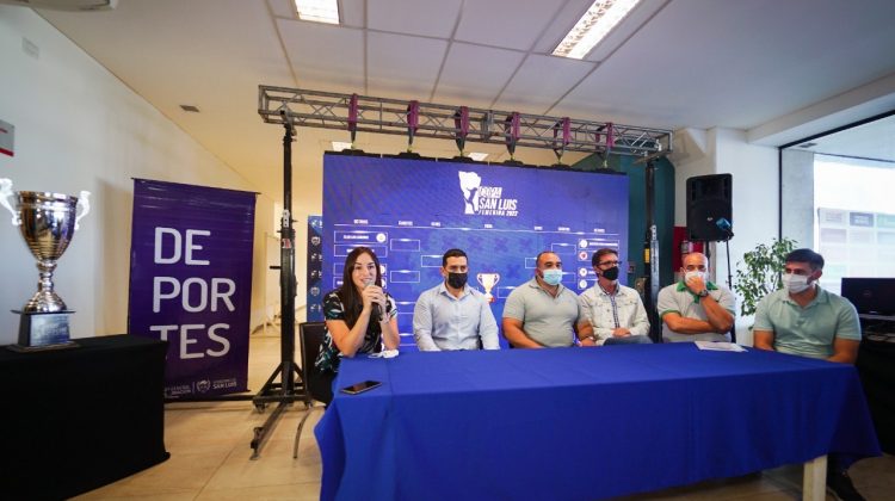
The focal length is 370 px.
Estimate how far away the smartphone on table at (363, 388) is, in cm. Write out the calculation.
Edge pixels: (343, 393), (379, 381)
Physical size ≈ 13.2 cm
Apparent size = √((379 − 343)² + (393 − 381)²) = 38 px
Distance = focal length × physical size / apparent size = 370 × 13.2 / 38 = 128.5 cm
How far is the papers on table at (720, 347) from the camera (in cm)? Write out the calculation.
Edge pixels: (695, 345), (745, 348)
Physical size ≈ 28.3 cm
Apparent size = √((745 − 695)² + (348 − 345)²) = 50 px
Distance = focal length × physical size / apparent size = 370 × 28.3 / 50 = 209.4 cm
